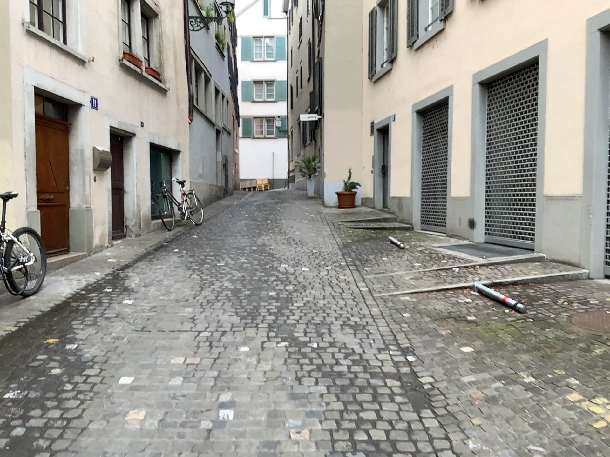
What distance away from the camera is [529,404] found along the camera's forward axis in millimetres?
2807

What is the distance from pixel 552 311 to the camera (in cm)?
423

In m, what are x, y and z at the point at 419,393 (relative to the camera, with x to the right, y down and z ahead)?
(0.71, 0.98, 3.04)

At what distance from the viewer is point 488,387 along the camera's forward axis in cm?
303

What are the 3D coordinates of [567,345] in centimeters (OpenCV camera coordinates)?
(185, 81, 354)

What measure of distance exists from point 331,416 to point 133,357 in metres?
1.51

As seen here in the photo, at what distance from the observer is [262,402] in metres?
2.92

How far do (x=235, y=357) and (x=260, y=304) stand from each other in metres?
1.28

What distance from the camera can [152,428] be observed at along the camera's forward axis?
103 inches

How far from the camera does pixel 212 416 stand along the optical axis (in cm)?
275

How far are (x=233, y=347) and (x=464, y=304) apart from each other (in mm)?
2214

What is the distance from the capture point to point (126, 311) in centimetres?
456

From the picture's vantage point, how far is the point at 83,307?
470 centimetres

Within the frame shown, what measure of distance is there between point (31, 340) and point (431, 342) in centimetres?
298

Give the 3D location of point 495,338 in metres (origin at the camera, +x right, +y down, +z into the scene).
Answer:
(1.46, 0.81, 3.79)

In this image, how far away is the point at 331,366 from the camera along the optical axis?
342cm
